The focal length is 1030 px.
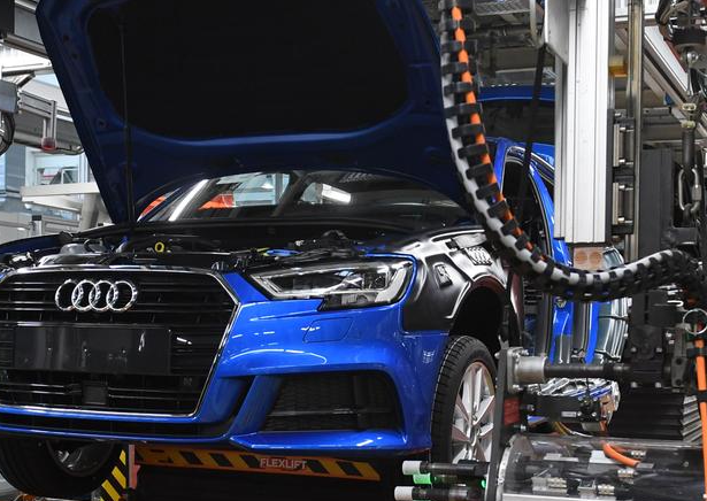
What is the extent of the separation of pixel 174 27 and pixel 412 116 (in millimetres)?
1049

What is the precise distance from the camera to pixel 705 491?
2258 mm

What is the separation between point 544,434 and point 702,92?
2.39 meters

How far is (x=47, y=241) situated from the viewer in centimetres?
418

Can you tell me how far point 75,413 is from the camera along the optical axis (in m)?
3.39

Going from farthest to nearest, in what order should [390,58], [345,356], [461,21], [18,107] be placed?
[18,107] > [390,58] > [345,356] > [461,21]

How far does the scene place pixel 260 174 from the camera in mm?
4524

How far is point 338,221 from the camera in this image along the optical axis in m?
3.84

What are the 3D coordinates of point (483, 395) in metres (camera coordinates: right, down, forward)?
(0.46, 0.51, 3.57)

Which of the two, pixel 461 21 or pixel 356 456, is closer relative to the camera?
pixel 461 21

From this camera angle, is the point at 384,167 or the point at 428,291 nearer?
the point at 428,291

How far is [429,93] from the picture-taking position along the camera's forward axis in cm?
391

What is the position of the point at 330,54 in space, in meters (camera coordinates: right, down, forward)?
(-0.08, -0.75, 4.07)

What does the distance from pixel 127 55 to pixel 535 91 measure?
7.02 ft

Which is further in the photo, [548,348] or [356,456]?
[548,348]

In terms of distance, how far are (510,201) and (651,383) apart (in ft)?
6.50

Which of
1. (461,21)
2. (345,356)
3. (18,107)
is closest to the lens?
(461,21)

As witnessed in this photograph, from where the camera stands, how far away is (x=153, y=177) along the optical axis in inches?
189

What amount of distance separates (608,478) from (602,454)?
10cm

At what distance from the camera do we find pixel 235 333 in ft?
10.3

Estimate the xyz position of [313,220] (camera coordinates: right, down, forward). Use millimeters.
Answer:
(-147, -113, 3943)

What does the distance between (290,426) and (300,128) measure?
5.50 feet

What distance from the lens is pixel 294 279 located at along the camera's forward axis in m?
3.23
